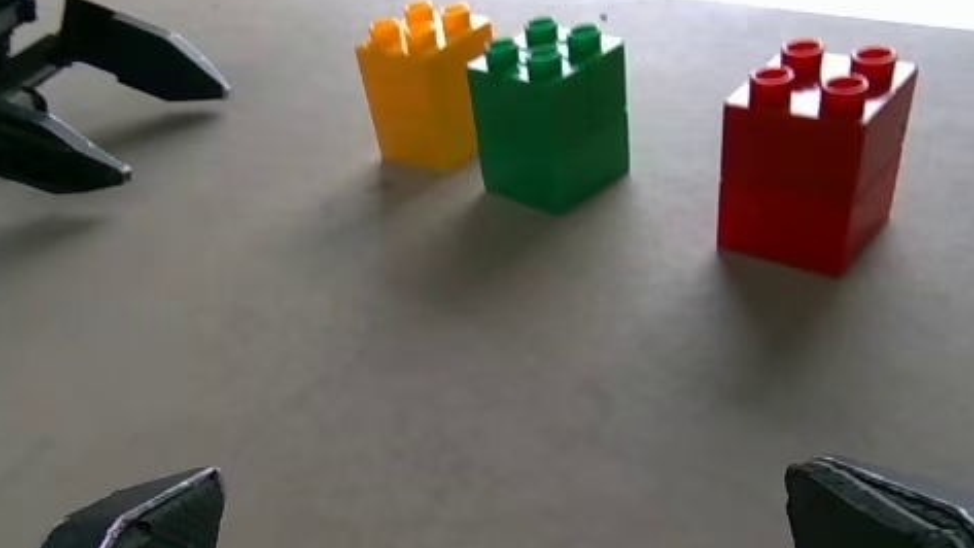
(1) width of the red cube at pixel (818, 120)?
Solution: The red cube at pixel (818, 120) measures 4.2 centimetres across.
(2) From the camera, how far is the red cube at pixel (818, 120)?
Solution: From the viewpoint of this photo, the red cube at pixel (818, 120) is 17.5 centimetres away.
